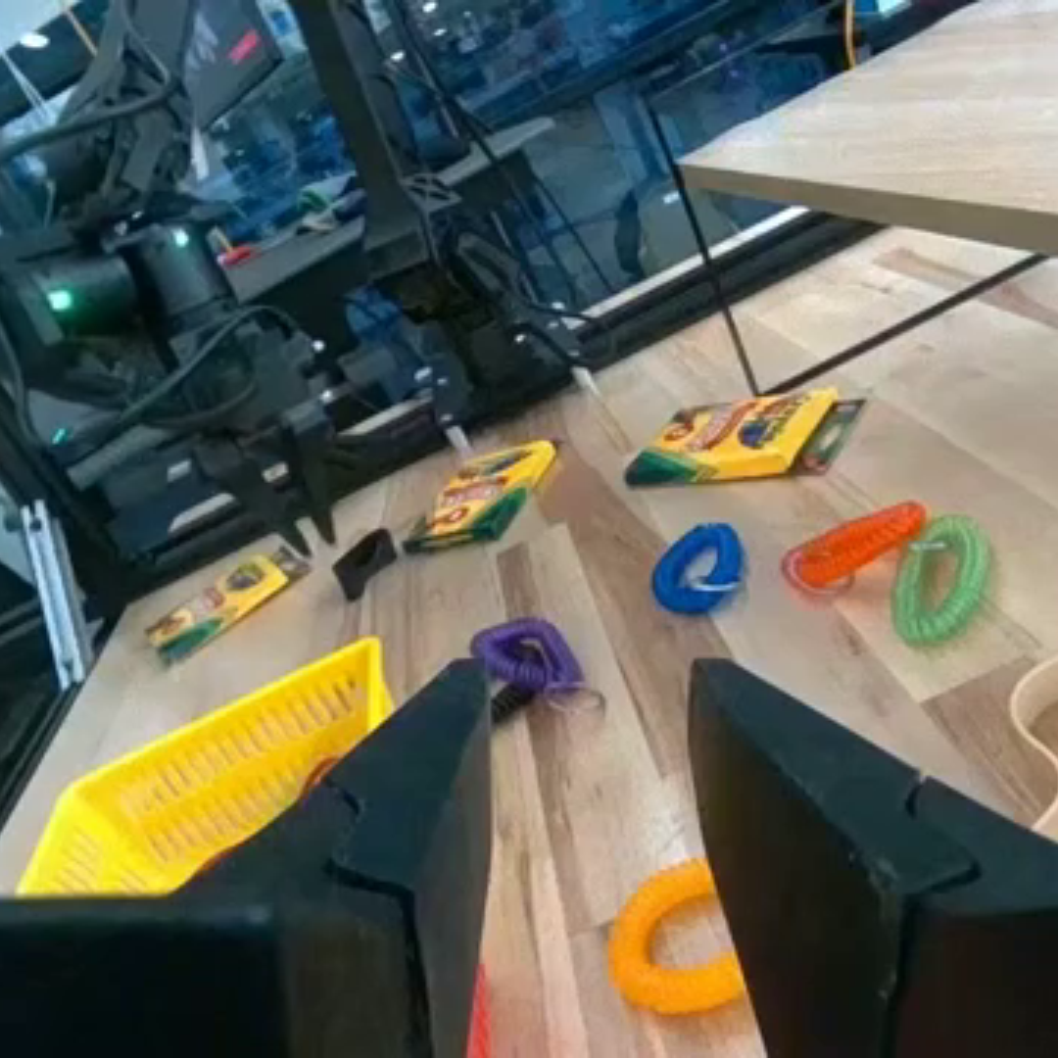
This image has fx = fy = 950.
The arm must reach the green coil at pixel 924,627, starting from the blue coil at pixel 689,598; which direction across the image is that, right or left? -> right
If I tell you to grab whichever is farther left in the image, which do you take, the green coil at pixel 924,627 or the blue coil at pixel 689,598? -> the blue coil
